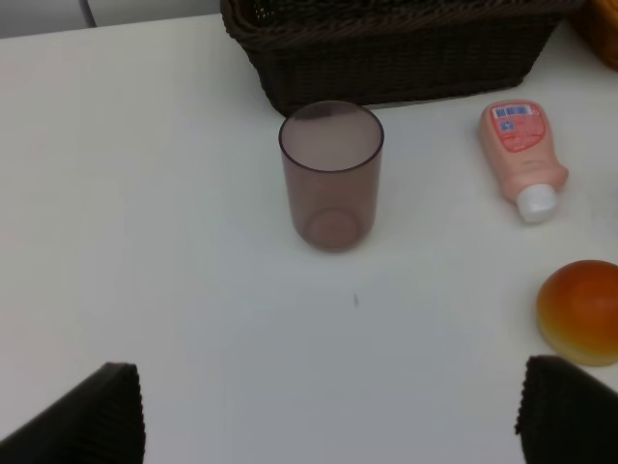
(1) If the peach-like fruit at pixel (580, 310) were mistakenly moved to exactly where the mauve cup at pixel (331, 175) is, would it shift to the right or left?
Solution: Left.
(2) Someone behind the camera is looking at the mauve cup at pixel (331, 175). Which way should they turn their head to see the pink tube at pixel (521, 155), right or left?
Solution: Right.
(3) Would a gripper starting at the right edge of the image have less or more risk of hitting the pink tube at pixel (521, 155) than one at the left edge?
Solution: More.
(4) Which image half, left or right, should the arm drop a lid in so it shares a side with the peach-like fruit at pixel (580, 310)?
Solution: Right.
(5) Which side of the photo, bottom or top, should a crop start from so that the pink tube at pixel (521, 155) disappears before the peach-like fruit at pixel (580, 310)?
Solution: Top.
